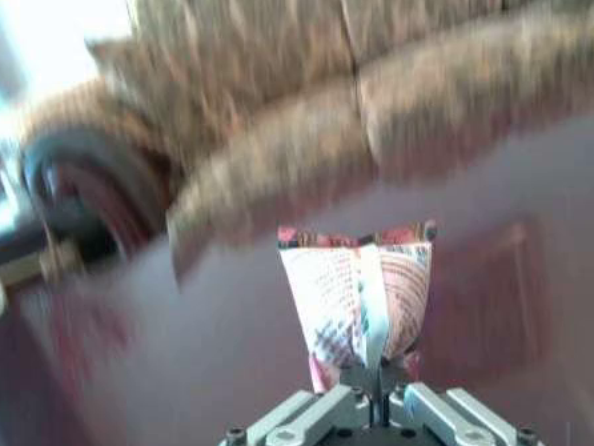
In this picture, how far from the camera is pixel <541, 69>, in meters?

0.888

In this image, is pixel <314, 80> over 3.6 meters away from the camera? Write 1 for yes and 0 for no.

0

How far is pixel <256, 24> from where the picture was taken, in meters?

1.500

Pixel <382, 119> is how far from the camera, in meters?

0.982

Looking at this photo, what's the depth of pixel <157, 185>, in meters?

1.139

Using depth, how far is pixel <541, 69> from pixel <121, 60>, in meters?

1.015

Depth to pixel <205, 96>, please. Measure in meters.

1.274

